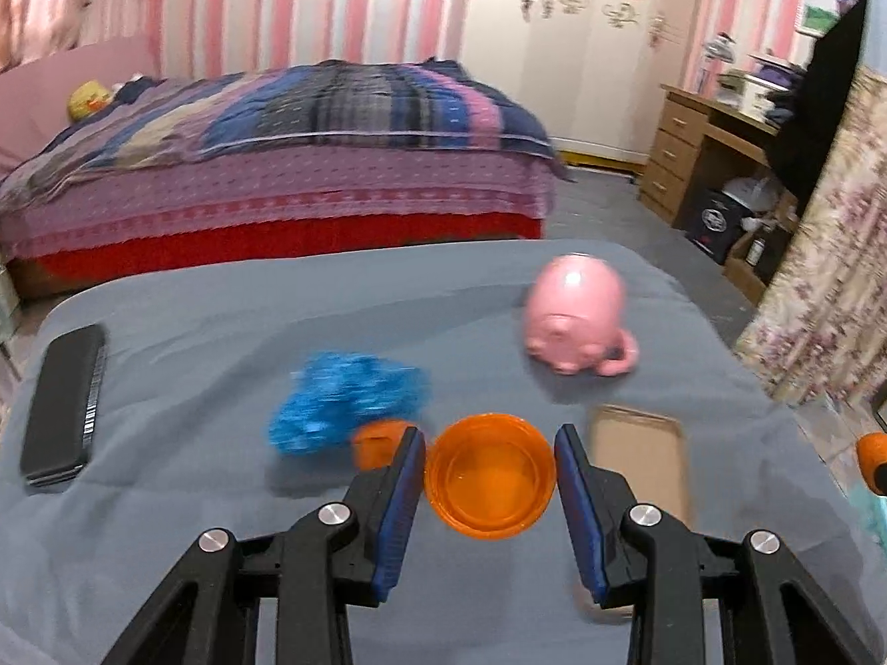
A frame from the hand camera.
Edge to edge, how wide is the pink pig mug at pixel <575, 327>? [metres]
It measures about 0.077 metres.
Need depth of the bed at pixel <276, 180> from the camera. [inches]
37.4 inches.
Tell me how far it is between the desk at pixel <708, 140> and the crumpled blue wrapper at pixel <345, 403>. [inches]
Just about 84.2 inches.
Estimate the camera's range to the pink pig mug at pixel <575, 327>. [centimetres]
Somewhere near 29.0 centimetres.
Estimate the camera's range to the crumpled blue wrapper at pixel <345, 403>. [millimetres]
Approximately 228 millimetres.
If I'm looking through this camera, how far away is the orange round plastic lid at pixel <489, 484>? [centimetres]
11.4 centimetres.
